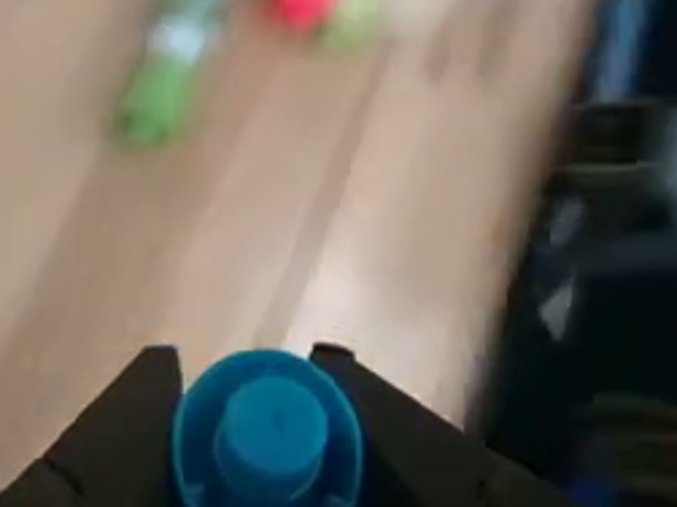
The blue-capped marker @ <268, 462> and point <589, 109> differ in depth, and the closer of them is the blue-capped marker @ <268, 462>.
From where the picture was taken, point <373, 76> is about 35.4 centimetres away.
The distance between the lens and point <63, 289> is 24.0 centimetres.
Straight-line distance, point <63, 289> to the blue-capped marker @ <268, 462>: 17.9 centimetres.
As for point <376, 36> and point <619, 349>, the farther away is point <619, 349>.
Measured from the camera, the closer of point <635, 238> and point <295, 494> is point <295, 494>.
